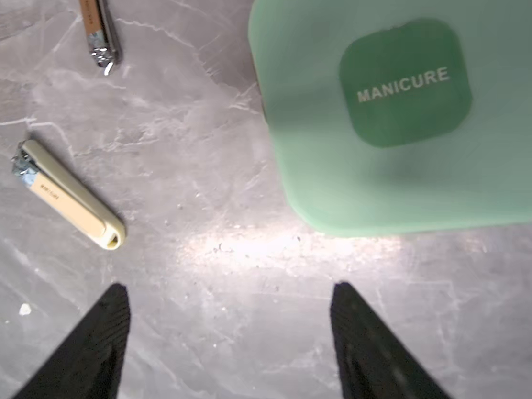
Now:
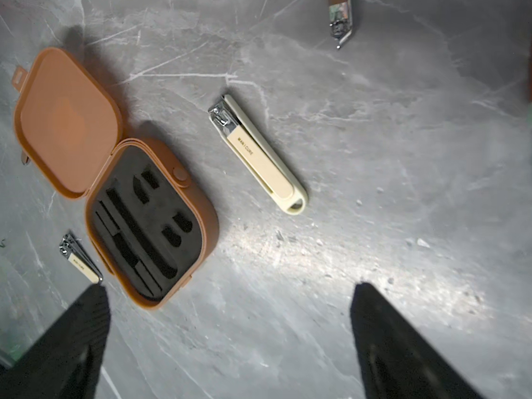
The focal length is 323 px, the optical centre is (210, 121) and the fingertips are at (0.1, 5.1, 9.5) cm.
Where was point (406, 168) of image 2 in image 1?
[195, 180]
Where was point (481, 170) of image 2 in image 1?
[251, 169]
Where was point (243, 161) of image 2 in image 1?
[54, 207]
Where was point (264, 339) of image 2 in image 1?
[126, 377]
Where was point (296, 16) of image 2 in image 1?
[72, 48]
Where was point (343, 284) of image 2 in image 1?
[173, 304]
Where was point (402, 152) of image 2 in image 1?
[189, 166]
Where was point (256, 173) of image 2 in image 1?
[67, 217]
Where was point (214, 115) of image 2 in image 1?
[14, 165]
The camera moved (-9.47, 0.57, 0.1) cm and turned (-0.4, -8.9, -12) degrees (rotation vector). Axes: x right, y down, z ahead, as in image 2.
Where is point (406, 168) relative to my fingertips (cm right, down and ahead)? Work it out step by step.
Same point in image 1: (195, 180)
Lens distortion: small
Corrected for the turn = (195, 180) rotated by (0.4, 8.9, 12) degrees = (233, 179)
Shift in x = 233 - 406 = -173 px
Pixels from centre = 233 - 210 = 23 px
Depth = (focal length × move right - pixels from centre × move ahead) / shift = (323 × (-9.47) - 23 × 0.1) / (-173) = (-3058.81 - 2.3) / (-173) = -3061.11 / (-173) = 17.7 cm
Right of the camera ≈ 10.8 cm
Down from the camera ≈ 2.4 cm
Offset = (right, down, depth) - fingertips = (10.8, 2.4, 17.7) - (0.1, 5.1, 9.5) = (10.7, -2.7, 8.2) cm
Between the fingers? no
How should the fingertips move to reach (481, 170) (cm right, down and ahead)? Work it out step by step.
Same point in image 1: (251, 169)
Lens distortion: small
Corrected for the turn = (251, 169) rotated by (0.4, 8.9, 12) degrees = (292, 181)
Shift in x = 292 - 481 = -189 px
Pixels from centre = 292 - 210 = 82 px
Depth = (focal length × move right - pixels from centre × move ahead) / shift = (323 × (-9.47) - 82 × 0.1) / (-189) = (-3058.81 - 8.2) / (-189) = -3067.01 / (-189) = 16.2 cm
Right of the camera ≈ 13.6 cm
Down from the camera ≈ 2.3 cm
Offset = (right, down, depth) - fingertips = (13.6, 2.3, 16.2) - (0.1, 5.1, 9.5) = (13.5, -2.8, 6.7) cm
Between the fingers? no
